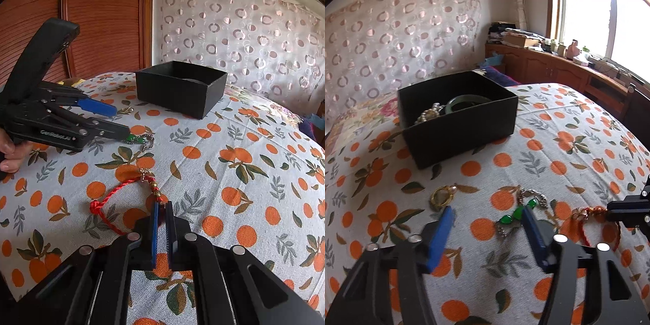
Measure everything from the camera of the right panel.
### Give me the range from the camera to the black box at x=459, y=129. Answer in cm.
15.0 cm

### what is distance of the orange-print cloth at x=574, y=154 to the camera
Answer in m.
0.181 m

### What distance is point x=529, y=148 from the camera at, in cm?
18.5 cm

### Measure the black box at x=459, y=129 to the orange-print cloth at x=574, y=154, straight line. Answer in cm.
14.9 cm

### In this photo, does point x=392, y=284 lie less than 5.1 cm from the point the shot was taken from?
no

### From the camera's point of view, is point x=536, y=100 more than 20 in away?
no

